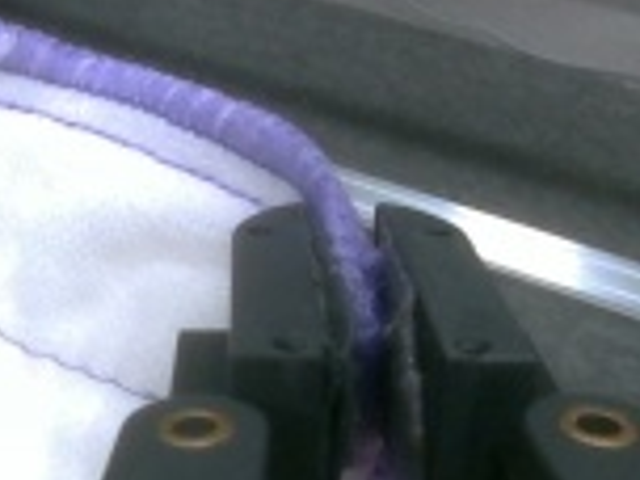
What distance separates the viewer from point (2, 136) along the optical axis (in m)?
0.13

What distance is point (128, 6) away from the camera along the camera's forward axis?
1602 millimetres

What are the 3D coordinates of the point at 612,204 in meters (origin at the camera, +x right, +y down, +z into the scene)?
(0.411, -0.052, 1.326)

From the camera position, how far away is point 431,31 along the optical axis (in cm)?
156.2

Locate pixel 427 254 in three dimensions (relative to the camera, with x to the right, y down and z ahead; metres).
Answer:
(0.011, 0.001, 0.096)

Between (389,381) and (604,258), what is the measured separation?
1.21 m

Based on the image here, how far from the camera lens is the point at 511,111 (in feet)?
4.73

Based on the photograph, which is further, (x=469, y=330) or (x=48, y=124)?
(x=48, y=124)

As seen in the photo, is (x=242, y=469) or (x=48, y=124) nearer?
(x=242, y=469)

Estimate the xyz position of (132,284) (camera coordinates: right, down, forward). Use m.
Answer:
(-0.026, 0.006, 0.123)

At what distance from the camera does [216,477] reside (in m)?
0.07

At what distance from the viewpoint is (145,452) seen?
0.07m

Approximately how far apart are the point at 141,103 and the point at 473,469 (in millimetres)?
70

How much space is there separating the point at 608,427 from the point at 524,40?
1551 mm

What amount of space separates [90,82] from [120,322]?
1.35 inches

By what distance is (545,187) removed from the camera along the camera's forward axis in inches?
52.87

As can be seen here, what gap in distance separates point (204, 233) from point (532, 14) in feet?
5.16

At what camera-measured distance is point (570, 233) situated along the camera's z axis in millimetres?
1292

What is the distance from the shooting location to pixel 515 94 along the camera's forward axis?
146.5 cm

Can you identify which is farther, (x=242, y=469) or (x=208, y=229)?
(x=208, y=229)
